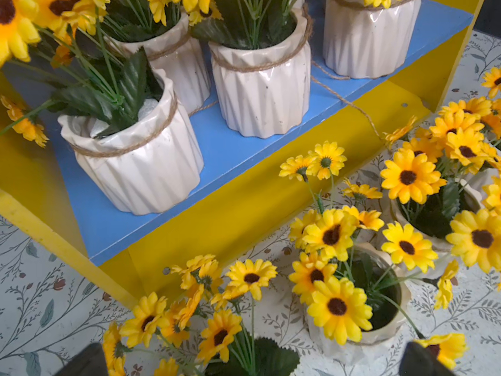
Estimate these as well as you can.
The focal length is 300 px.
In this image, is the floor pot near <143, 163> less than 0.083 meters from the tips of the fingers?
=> No
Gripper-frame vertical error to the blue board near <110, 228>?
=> Down 0.054 meters
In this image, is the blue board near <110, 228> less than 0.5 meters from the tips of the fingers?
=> Yes
